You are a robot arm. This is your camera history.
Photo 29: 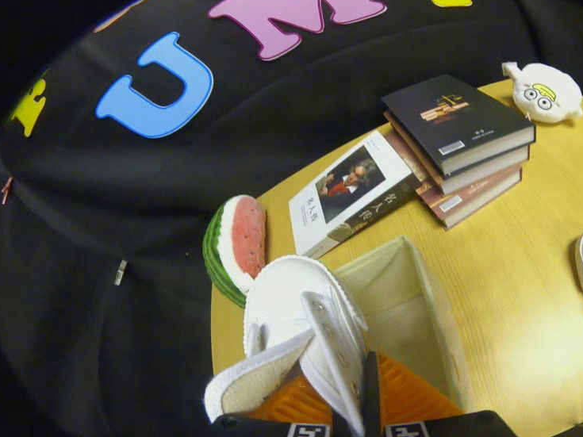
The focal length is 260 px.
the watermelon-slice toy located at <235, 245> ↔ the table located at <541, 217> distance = 55.2 cm
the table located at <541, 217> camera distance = 24.6 cm
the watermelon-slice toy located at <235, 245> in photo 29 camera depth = 53.1 cm
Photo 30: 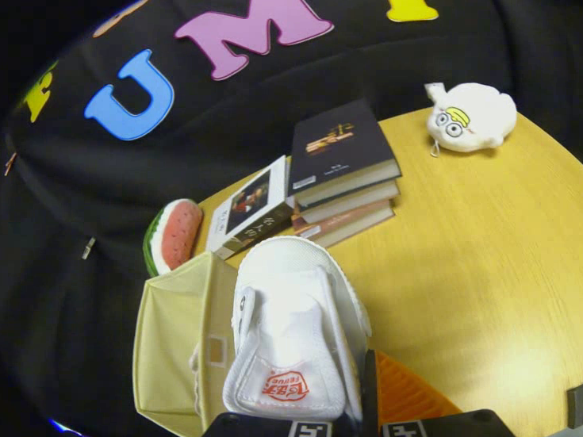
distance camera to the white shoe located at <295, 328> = 12.6 cm
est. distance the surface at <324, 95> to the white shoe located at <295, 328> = 70.5 cm
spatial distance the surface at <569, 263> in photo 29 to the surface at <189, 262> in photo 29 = 114.7 cm
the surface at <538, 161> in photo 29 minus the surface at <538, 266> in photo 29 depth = 6.4 cm
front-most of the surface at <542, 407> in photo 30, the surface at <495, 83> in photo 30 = The surface at <542, 407> in photo 30
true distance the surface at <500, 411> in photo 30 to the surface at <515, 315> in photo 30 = 13.9 cm
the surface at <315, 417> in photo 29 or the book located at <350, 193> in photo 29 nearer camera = The surface at <315, 417> in photo 29
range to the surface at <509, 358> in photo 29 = 18.7 cm
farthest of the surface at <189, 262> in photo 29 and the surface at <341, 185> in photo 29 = The surface at <189, 262> in photo 29
